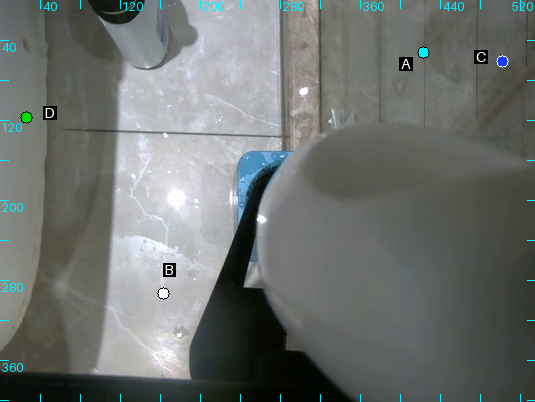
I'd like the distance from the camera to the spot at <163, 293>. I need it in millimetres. Close to 485 mm.
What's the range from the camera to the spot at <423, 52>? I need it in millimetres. Roughly 513 mm from the viewpoint.
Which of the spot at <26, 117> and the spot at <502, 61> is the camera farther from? It would be the spot at <502, 61>.
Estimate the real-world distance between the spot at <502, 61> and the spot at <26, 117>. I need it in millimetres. About 652 mm, straight-line.
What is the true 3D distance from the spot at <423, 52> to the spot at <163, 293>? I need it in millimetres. Best guess: 499 mm.
